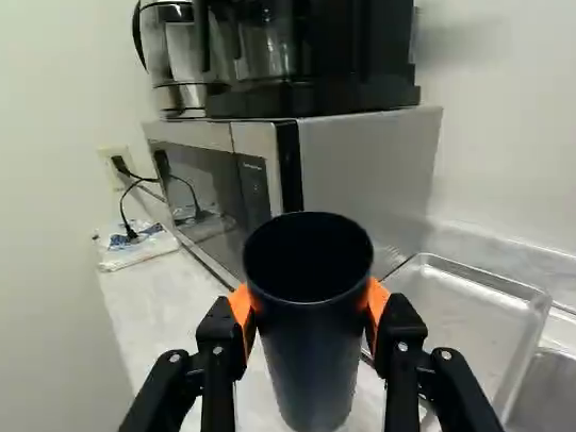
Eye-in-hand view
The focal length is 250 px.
**Question:** Compute the depth of the metal tray near (463, 314) in camera coordinates. I need it in centimetres. Roughly is fine. Number only.
**Answer:** 39

**Question:** Find the depth of the spot at pixel (242, 168). I need it in centimetres. Roughly is fine. Number only.
**Answer:** 32

**Question:** Distance between the metal tray near (463, 314) and the spot at pixel (159, 317) please
I need it in centimetres. Roughly is fine. Number only.
**Answer:** 55

**Question:** The coffee maker near (309, 60) nearer to the lens than the spot at pixel (159, 317)? Return a boolean.
**Answer:** true

**Question:** What's the depth to the spot at pixel (550, 371), in centimetres? Roughly is fine. Number only.
**Answer:** 30

